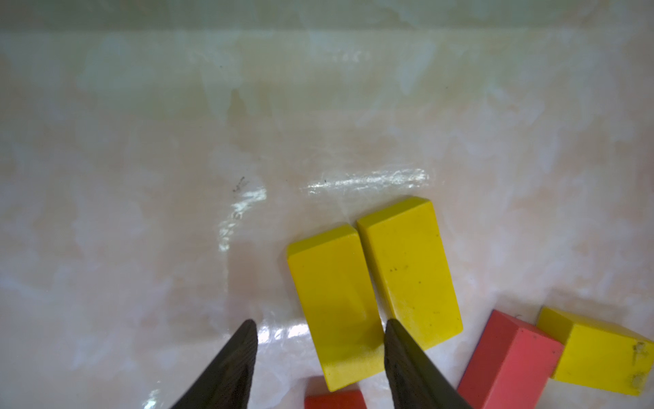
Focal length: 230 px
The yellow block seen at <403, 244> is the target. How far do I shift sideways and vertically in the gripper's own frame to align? Right: 33 millimetres / up: 30 millimetres
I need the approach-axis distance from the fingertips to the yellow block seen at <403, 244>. 15 millimetres
